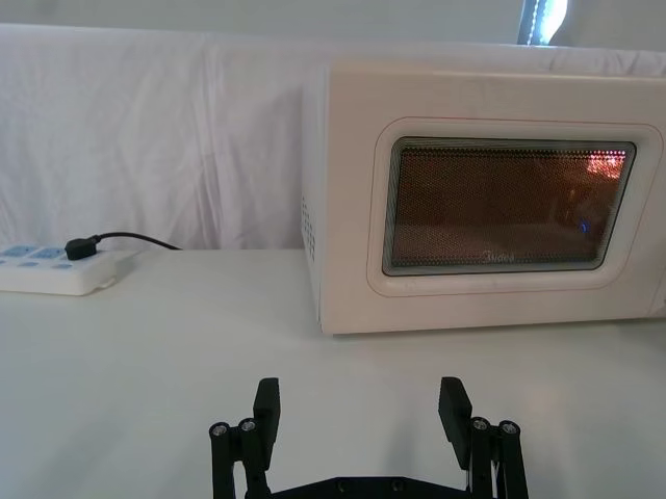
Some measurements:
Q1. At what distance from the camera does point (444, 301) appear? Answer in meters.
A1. 0.392 meters.

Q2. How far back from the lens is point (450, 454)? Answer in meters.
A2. 0.275 meters.

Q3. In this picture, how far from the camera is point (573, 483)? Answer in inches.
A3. 10.1 inches.

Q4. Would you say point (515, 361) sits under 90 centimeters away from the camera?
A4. Yes.

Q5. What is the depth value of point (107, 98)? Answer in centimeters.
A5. 59.3 centimeters.

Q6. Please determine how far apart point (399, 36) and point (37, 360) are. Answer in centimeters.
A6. 81.3 centimeters.

